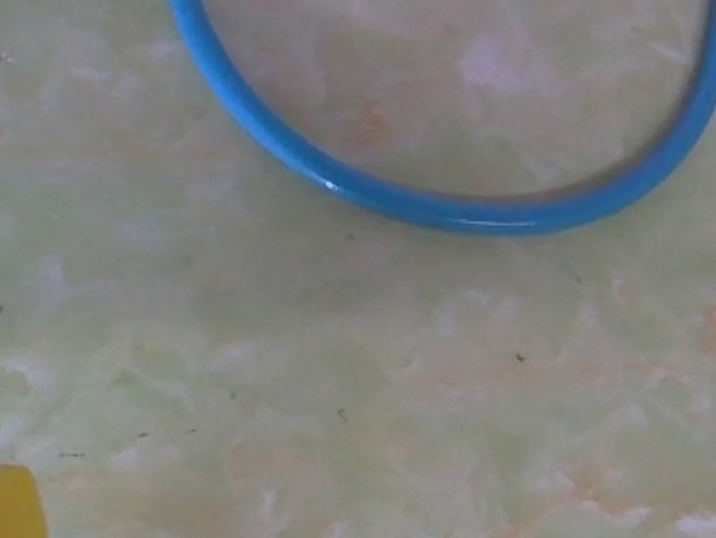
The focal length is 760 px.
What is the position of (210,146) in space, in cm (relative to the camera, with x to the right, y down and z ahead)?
(-4.0, -3.4, 21.1)

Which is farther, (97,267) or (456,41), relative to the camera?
(456,41)

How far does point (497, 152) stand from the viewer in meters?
0.226

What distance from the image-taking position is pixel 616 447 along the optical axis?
0.218 m

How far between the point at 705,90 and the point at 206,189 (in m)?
0.160

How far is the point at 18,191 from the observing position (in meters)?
0.201

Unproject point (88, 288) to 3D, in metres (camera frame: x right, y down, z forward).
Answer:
(-0.069, 0.005, 0.200)

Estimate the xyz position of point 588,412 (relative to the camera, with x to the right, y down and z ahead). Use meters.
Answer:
(0.067, 0.041, 0.218)

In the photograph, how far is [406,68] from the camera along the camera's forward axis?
0.225 metres

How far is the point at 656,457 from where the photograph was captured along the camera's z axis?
219 mm

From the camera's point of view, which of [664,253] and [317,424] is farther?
[664,253]

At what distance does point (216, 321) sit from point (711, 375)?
14.7cm

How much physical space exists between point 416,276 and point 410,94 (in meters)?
0.055

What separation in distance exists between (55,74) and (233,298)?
0.253ft

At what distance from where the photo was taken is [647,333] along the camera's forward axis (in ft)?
0.739

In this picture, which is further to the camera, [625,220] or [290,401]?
[625,220]

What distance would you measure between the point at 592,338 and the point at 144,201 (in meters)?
0.132

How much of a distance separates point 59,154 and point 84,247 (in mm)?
26

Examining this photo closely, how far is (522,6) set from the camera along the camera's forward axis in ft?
0.772

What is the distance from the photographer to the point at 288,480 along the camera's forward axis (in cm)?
20.1

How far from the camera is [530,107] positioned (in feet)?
0.756
